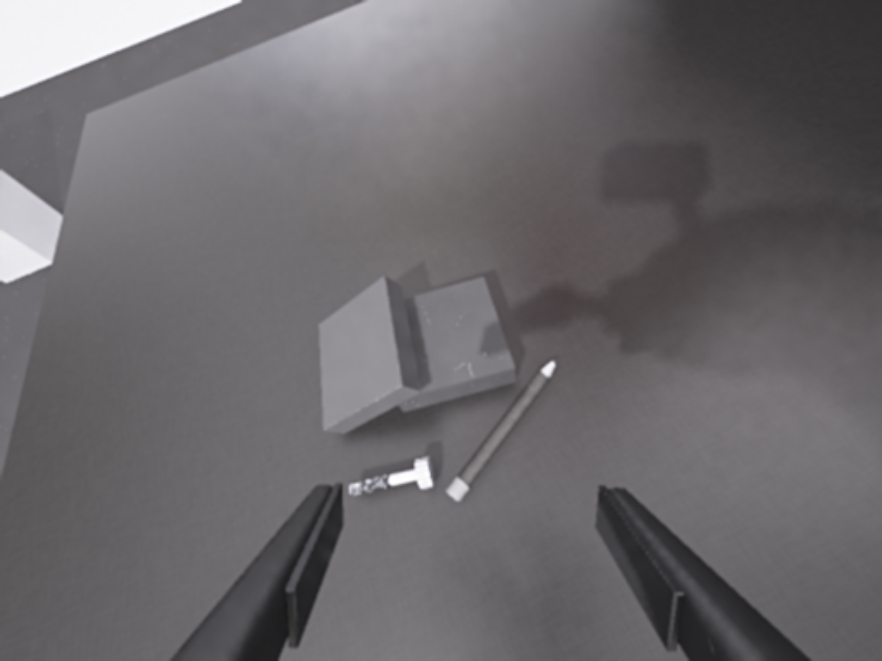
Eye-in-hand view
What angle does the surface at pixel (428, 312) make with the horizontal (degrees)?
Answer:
0
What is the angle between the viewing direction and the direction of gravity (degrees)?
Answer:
32
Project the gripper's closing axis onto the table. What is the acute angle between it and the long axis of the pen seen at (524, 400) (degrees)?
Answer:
50
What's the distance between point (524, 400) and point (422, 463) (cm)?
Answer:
7.9
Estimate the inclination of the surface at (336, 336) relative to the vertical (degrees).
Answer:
63
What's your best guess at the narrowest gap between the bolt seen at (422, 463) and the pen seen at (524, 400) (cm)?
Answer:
0.9
